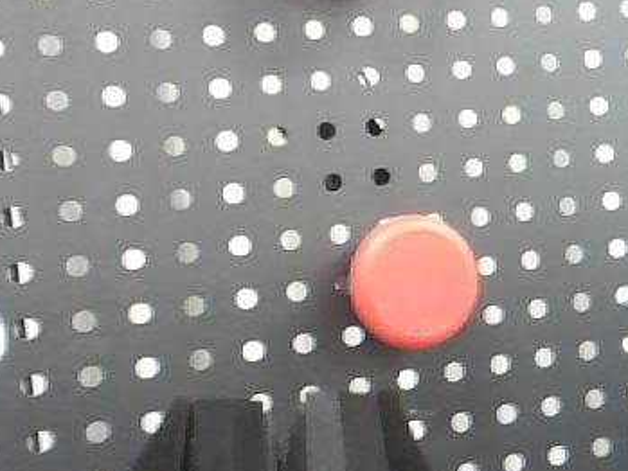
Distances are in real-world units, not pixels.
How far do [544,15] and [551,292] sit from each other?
0.296 feet

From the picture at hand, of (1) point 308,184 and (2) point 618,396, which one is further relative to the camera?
(2) point 618,396

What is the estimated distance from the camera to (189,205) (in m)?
0.26

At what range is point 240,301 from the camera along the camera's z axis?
26.4 cm

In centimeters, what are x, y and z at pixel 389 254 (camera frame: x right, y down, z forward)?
(2.1, 0.5, 25.3)

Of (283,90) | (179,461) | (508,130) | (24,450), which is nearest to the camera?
(179,461)

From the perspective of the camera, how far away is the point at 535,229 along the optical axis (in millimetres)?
291

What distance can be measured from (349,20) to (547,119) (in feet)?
0.24

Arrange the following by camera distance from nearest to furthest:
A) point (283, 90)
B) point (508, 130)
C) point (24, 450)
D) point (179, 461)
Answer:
point (179, 461) → point (24, 450) → point (283, 90) → point (508, 130)

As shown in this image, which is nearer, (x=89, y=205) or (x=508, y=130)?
(x=89, y=205)

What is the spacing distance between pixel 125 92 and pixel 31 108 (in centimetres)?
2.7

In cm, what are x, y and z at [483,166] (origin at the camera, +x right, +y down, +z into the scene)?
(5.4, -2.2, 28.5)

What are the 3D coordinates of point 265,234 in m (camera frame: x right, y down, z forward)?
(-0.015, 0.000, 0.265)

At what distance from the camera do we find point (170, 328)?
0.840 feet

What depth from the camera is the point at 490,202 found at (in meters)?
0.29

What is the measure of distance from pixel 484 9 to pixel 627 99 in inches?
2.28

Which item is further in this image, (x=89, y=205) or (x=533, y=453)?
(x=533, y=453)

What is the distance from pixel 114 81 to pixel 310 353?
99 mm

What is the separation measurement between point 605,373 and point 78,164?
0.600 ft

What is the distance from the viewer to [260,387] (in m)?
0.26

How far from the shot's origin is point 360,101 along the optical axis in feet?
0.89

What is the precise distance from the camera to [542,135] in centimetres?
29.1

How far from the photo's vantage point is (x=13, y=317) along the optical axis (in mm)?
245
